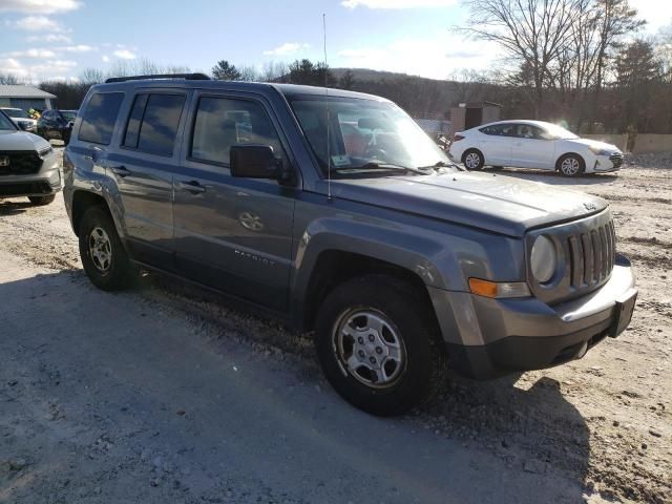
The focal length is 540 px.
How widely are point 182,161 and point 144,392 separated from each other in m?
1.77

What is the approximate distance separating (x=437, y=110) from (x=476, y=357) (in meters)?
57.4

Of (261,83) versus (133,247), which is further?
(133,247)

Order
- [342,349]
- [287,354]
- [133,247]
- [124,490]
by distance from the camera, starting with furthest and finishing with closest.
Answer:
[133,247] > [287,354] > [342,349] > [124,490]

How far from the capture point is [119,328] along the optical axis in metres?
4.51

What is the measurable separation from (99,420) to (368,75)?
4957cm

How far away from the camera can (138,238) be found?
15.7 ft

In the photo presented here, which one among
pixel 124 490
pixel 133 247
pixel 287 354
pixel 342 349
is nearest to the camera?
pixel 124 490

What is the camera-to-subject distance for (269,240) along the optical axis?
3605 mm

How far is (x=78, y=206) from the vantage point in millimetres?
5527

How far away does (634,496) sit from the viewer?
2.63 meters

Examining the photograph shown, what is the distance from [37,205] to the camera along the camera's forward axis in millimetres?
10070

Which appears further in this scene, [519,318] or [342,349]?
[342,349]

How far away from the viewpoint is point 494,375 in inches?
113

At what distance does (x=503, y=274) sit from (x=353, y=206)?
977 mm

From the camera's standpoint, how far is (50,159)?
9438 millimetres

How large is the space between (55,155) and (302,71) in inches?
210

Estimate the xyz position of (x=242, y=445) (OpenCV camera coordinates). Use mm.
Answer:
(-520, 1073, 2969)

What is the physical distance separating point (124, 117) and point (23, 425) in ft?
9.33

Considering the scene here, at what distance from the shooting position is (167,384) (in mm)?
3604

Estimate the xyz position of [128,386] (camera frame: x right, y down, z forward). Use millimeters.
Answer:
(-1376, 895, 3557)

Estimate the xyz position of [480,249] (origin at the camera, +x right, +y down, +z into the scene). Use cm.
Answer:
(73, -1, 271)

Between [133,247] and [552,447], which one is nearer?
[552,447]
